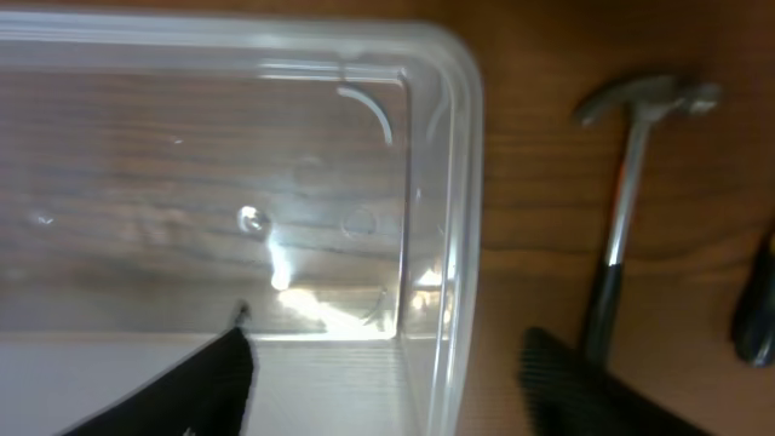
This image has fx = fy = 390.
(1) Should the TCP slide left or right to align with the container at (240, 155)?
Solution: Left
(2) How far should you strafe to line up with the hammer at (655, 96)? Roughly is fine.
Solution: 14 cm right
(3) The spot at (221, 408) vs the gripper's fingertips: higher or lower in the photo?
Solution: Lower
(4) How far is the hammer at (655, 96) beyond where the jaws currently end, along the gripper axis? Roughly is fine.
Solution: Around 13 cm
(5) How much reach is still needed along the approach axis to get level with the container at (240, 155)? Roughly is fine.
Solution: Around 13 cm
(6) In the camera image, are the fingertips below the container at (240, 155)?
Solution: Yes
